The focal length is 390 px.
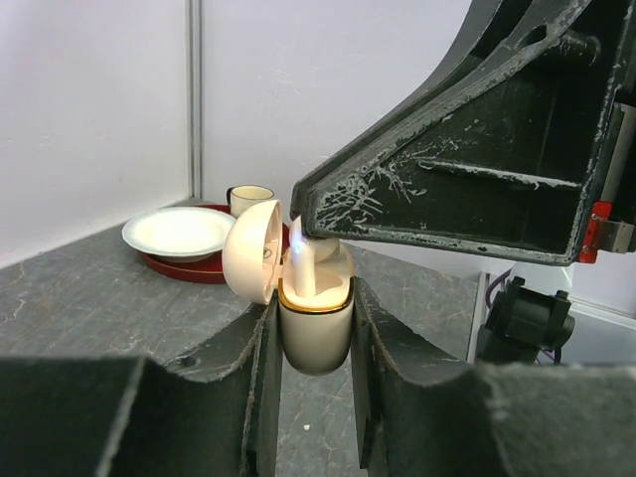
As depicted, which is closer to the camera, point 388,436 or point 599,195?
point 388,436

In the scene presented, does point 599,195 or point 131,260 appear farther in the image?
point 131,260

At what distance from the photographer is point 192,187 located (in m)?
1.021

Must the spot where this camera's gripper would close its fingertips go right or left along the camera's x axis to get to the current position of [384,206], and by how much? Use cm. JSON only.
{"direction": "right", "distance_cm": 1.8}

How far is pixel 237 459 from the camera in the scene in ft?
0.223

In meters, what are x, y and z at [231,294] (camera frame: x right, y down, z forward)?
(-0.150, 0.088, 0.629)

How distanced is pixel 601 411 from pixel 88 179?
0.873 meters

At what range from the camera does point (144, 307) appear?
57.2 centimetres

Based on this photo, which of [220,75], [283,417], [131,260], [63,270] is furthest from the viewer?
[220,75]

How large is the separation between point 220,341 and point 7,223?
0.739 m

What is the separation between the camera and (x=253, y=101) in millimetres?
881

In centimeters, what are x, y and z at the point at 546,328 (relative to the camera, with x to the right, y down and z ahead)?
(25.4, 10.1, 44.1)

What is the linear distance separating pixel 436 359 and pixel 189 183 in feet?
3.352

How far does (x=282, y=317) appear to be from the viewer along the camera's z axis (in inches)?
4.56

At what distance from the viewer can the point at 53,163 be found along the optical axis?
2.220ft

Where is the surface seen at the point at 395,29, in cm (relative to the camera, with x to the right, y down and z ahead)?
(13.2, -39.1, 71.5)

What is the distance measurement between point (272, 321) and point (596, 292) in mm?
822

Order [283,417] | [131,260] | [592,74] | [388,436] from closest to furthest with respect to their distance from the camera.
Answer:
[388,436] → [592,74] → [283,417] → [131,260]

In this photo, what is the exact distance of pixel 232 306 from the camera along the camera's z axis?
60.1cm

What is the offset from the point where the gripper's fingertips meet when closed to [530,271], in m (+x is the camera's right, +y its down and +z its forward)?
(0.242, 0.018, 0.300)

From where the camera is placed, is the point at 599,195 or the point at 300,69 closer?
the point at 599,195

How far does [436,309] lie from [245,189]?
0.452 metres

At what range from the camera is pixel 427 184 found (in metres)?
0.110

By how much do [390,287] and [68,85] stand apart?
2.180ft

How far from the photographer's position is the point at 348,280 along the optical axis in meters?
0.118

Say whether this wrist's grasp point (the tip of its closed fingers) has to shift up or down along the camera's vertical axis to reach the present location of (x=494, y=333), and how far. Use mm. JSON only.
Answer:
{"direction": "down", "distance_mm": 100}

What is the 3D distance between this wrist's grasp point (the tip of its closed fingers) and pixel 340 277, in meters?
0.033
